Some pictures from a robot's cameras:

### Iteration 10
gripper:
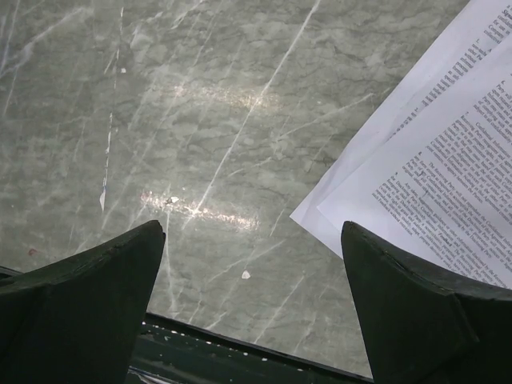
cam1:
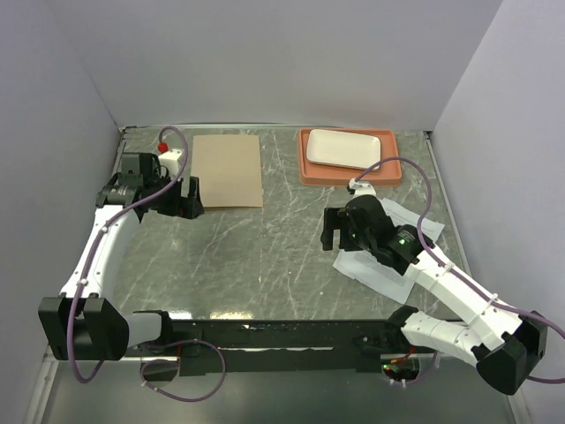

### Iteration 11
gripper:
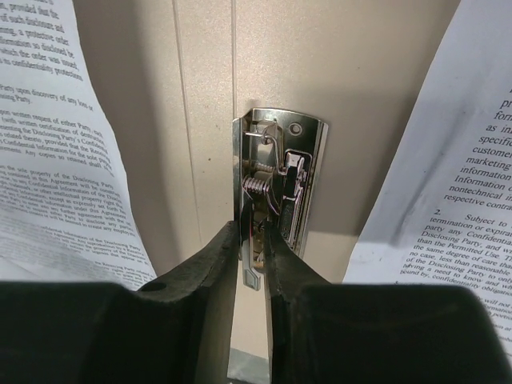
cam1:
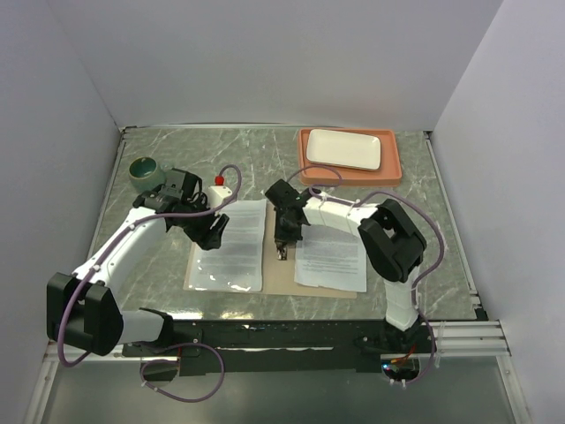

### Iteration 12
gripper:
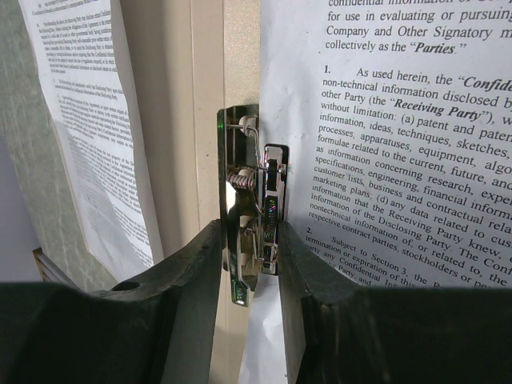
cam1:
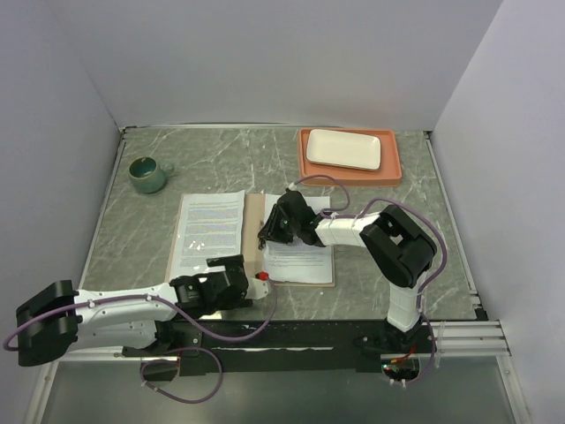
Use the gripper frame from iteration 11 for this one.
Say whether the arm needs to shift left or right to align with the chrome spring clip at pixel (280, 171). Right.
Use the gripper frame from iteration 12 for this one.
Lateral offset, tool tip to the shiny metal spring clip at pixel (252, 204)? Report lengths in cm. 0.1 centimeters to the right.
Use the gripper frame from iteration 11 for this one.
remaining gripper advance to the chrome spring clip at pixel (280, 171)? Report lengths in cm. 0.7 centimeters.
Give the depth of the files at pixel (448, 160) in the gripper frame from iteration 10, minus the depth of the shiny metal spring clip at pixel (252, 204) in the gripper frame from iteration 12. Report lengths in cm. 13.5 centimeters.
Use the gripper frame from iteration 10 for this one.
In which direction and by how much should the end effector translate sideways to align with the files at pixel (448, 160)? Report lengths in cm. 16.3 centimeters to the right.
